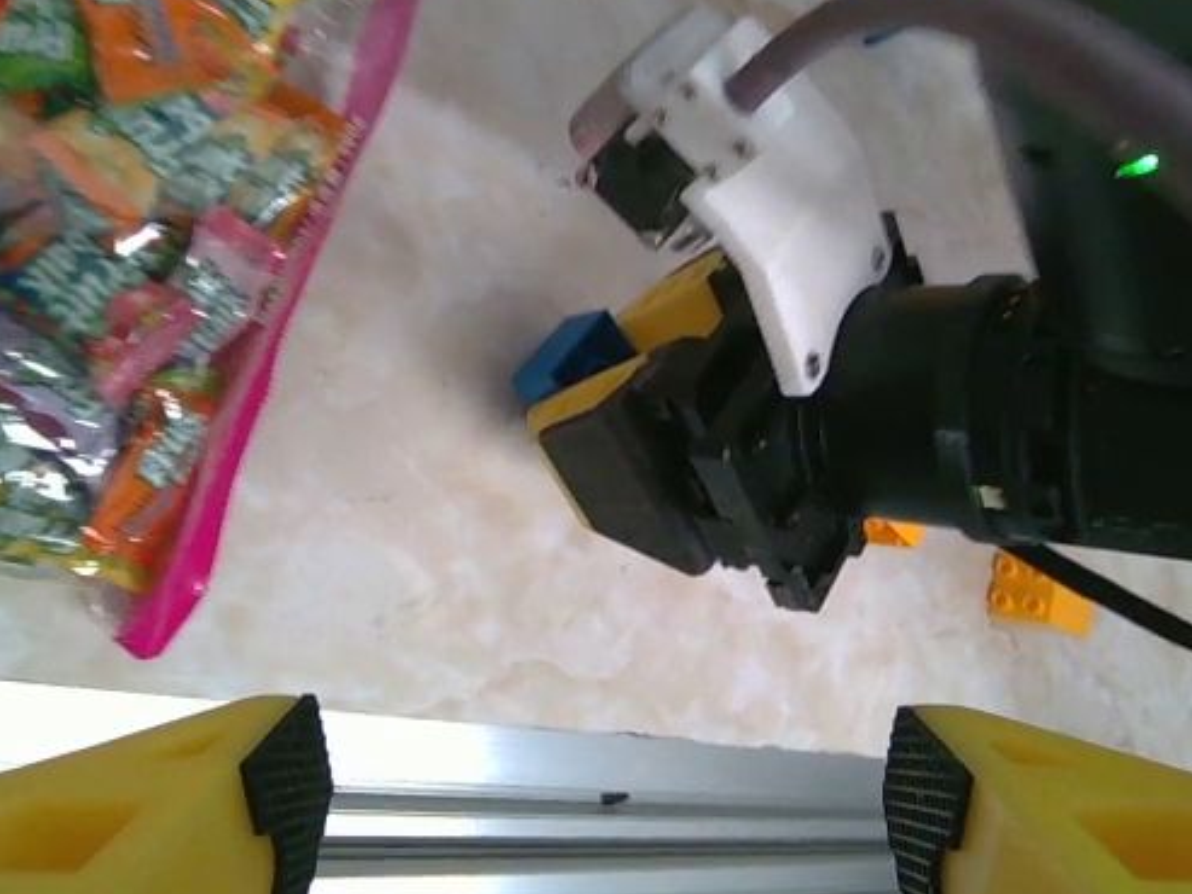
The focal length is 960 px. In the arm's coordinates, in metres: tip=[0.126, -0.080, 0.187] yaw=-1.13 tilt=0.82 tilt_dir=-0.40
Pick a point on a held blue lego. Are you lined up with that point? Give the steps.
Held blue lego: at (564, 361)
Going straight down, the gripper lands at: (171, 575)
Gap right in the picture ≈ 0.107 m
Gap up in the picture ≈ 0.057 m
Picture right, in the arm's axes = (cos(yaw), sin(yaw)) = (cos(-1.13), sin(-1.13)) = (0.427, -0.904)
Picture up, in the arm's axes = (-sin(yaw), cos(yaw)) = (0.904, 0.427)
Move = gap right × picture right + gap up × picture up = 0.107 × (0.427, -0.904) + 0.057 × (0.904, 0.427) = (0.097, -0.072) m
Target = tip + move = (0.126, -0.080) + (0.097, -0.072) = (0.223, -0.152) m
Length of the move = √(0.097² + (-0.072)²) = 0.121 m
Lined up (within 0.02 m)? 0.121 ≥ 0.02, so no
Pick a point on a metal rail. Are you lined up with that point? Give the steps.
Metal rail: at (569, 745)
Going straight down, the gripper lands at: (171, 575)
Gap right in the picture ≈ 0.131 m
Gap up in the picture ≈ -0.067 m
Picture right, in the arm's axes = (cos(yaw), sin(yaw)) = (cos(-1.13), sin(-1.13)) = (0.427, -0.904)
Picture up, in the arm's axes = (-sin(yaw), cos(yaw)) = (0.904, 0.427)
Move = gap right × picture right + gap up × picture up = 0.131 × (0.427, -0.904) + (-0.067) × (0.904, 0.427) = (-0.005, -0.147) m
Target = tip + move = (0.126, -0.080) + (-0.005, -0.147) = (0.121, -0.227) m
Length of the move = √((-0.005)² + (-0.147)²) = 0.147 m
Lined up (within 0.02 m)? 0.147 ≥ 0.02, so no
